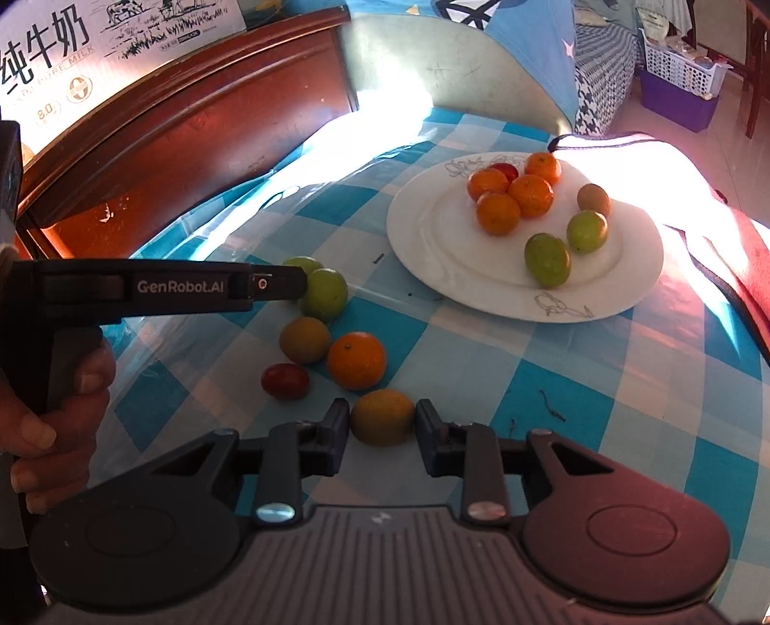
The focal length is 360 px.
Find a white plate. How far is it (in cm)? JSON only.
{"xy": [424, 250], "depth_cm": 22.7}
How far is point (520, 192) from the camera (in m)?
0.227
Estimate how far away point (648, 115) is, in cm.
103.7
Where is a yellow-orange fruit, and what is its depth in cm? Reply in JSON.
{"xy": [383, 417], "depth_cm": 13.1}
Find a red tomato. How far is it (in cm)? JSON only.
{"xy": [285, 381], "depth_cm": 18.4}
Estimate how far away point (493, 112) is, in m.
0.372
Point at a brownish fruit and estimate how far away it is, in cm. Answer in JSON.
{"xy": [593, 198], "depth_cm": 21.7}
